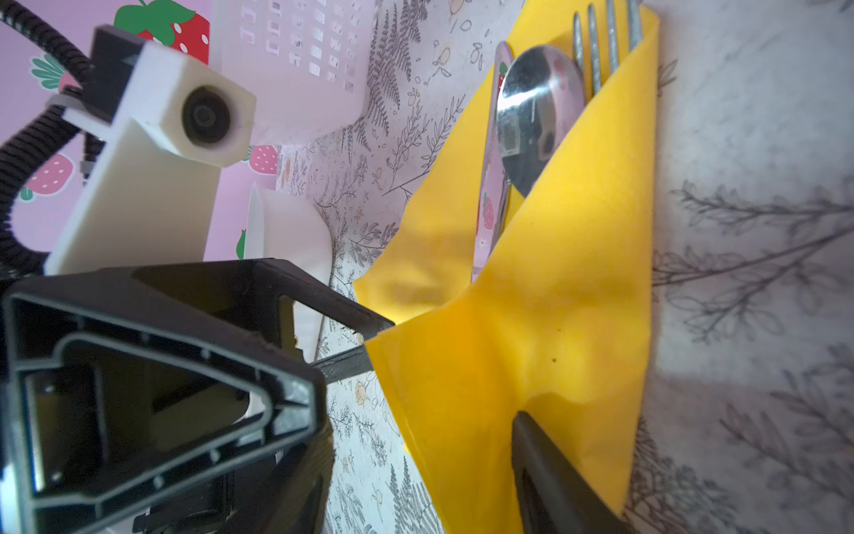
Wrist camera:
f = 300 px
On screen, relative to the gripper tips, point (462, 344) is higher.
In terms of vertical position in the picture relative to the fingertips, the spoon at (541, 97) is further up.
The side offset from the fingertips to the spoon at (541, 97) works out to 4.0 centimetres right.
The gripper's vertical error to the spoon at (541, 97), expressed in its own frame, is 8.8 centimetres up.
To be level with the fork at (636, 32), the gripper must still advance 4.3 centimetres.
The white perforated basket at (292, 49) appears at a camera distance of 19.1 centimetres.
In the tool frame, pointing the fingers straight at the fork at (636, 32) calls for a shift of 6.4 centimetres right and 10.4 centimetres up.
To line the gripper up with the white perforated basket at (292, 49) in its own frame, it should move 8.0 centimetres left and 11.4 centimetres up.
